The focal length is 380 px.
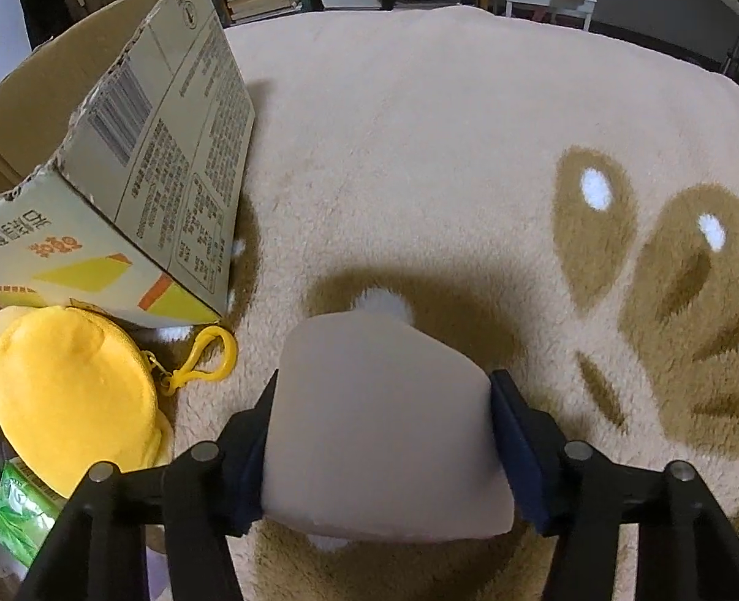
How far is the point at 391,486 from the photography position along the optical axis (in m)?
0.081

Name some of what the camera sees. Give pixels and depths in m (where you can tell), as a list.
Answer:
- tan soft block (380, 425): 0.086 m
- yellow plush (68, 395)

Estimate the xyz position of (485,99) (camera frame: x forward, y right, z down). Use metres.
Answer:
(0.204, 0.071, -0.124)

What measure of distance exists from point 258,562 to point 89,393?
0.316ft

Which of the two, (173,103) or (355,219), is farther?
(355,219)

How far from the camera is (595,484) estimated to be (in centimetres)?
6.2

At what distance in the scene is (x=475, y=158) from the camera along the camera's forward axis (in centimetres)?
18.3

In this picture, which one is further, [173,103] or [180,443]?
[180,443]

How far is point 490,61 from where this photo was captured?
224 millimetres

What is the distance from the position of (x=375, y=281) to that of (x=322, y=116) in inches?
4.84

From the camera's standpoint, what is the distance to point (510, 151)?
183mm

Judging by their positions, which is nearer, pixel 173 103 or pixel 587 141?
pixel 173 103

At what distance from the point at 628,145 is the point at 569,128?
40 millimetres

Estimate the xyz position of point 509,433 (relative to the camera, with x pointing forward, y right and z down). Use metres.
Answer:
(0.088, 0.035, 0.034)

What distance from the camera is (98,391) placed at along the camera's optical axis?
0.123 m

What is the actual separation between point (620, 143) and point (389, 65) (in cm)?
16.6

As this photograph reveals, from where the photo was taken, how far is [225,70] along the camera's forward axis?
0.168 metres

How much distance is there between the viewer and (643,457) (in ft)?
0.377
